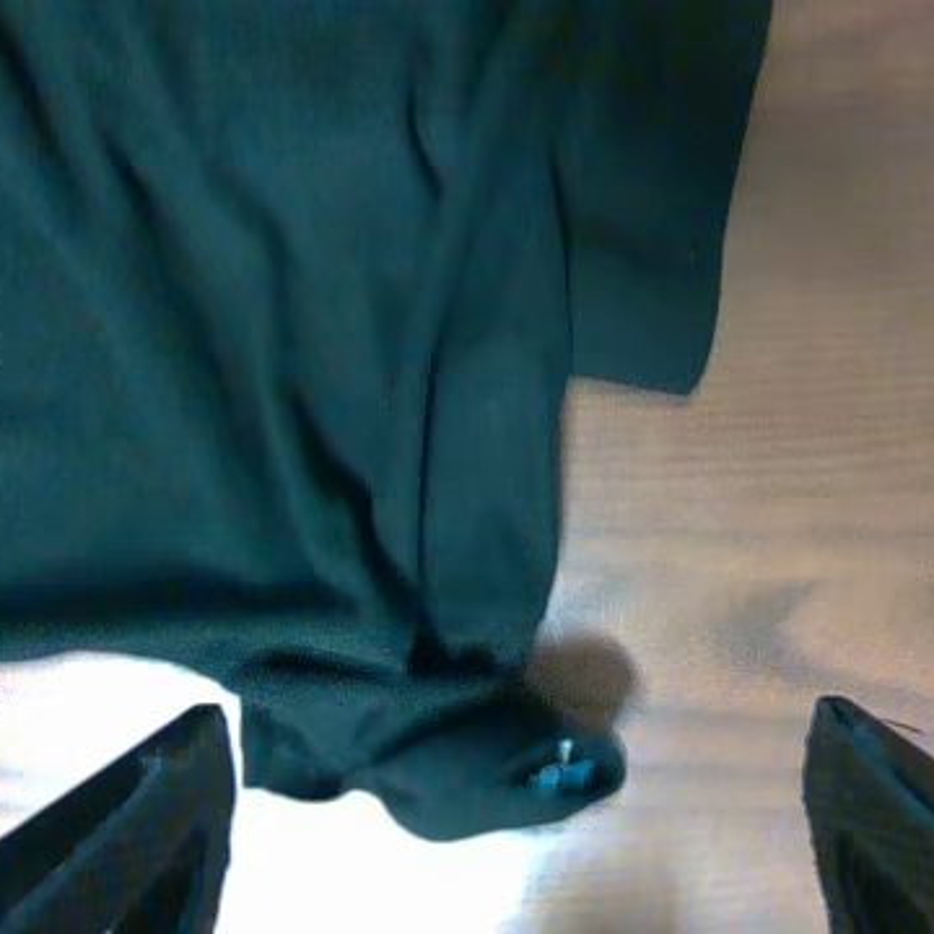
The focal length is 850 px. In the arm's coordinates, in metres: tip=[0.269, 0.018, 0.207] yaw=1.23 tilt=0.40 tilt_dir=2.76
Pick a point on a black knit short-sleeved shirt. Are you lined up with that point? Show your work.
Black knit short-sleeved shirt: at (172, 271)
Where the gripper would land: (505, 545)
Error right in the image: about -0.122 m
Error up in the image: about 0.098 m
Image right, in the arm's axes = (cos(yaw), sin(yaw)) = (cos(1.23), sin(1.23)) = (0.334, 0.942)
Image up, in the arm's axes = (-sin(yaw), cos(yaw)) = (-0.942, 0.334)
Move = error right * image right + error up * image up = -0.122 * (0.334, 0.942) + 0.098 * (-0.942, 0.334) = (-0.133, -0.082) m
Target = tip + move = (0.269, 0.018) + (-0.133, -0.082) = (0.136, -0.064) m
Length of the move = sqrt((-0.133)^2 + (-0.082)^2) = 0.156 m
Lined up (within 0.02 m)? 0.156 >= 0.02, so no
